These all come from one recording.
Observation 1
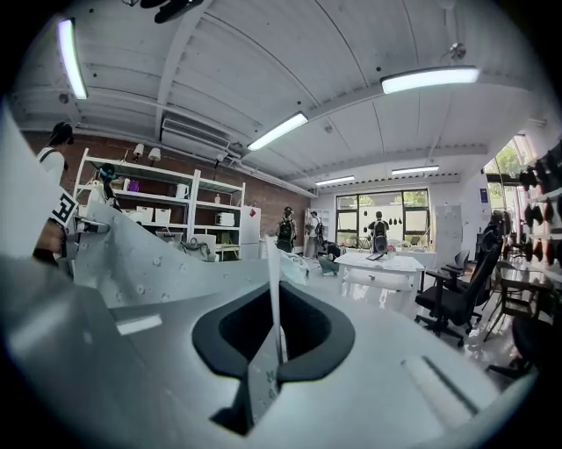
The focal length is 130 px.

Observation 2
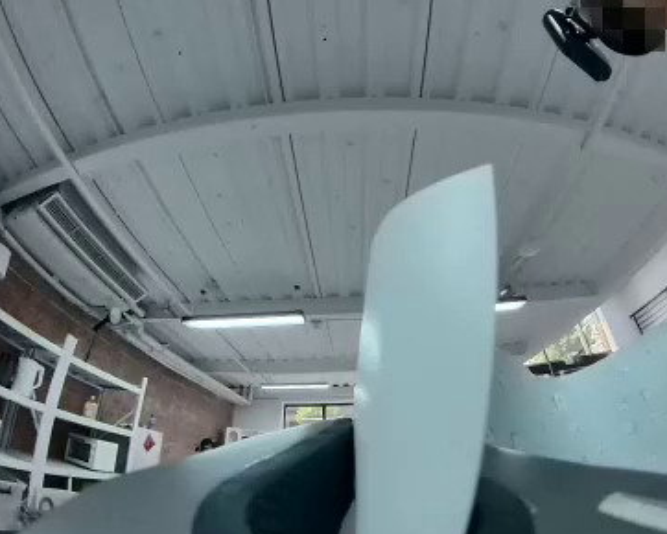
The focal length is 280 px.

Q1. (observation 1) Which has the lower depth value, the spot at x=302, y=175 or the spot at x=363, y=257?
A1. the spot at x=363, y=257

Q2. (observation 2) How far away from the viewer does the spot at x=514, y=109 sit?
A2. 1.33 m

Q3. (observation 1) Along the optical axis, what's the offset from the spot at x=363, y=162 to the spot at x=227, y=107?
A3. -1.27 m

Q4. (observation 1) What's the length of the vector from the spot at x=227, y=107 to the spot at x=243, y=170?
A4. 1.78 m

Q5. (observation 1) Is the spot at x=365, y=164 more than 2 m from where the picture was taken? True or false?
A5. true

